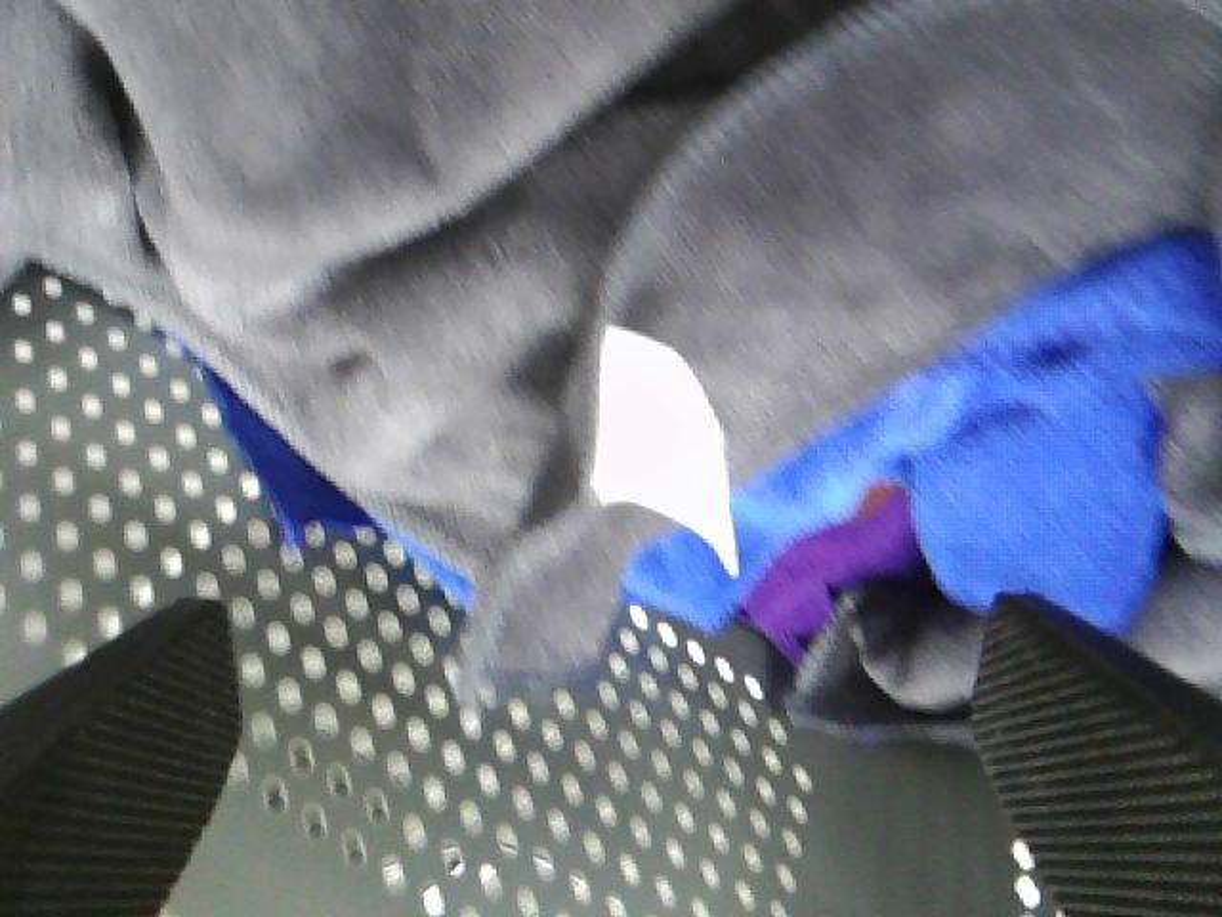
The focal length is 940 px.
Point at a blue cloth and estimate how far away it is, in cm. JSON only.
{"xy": [1012, 478], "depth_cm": 20.0}
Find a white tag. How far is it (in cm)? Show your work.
Location: (657, 438)
Endpoints: (591, 459), (724, 445)
Apparent span = sqrt((724 - 591)**2 + (459 - 445)**2) = 134 px
Actual span ~ 2.4 cm
Distance = focal length * actual span / apparent span = 940 * 2.4 / 134 = 16.8 cm
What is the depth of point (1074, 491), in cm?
19.5
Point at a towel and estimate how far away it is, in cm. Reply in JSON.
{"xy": [384, 287], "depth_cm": 18.1}
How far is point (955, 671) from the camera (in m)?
0.250
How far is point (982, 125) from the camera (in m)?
0.146
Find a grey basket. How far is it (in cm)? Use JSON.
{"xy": [384, 747], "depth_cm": 24.2}
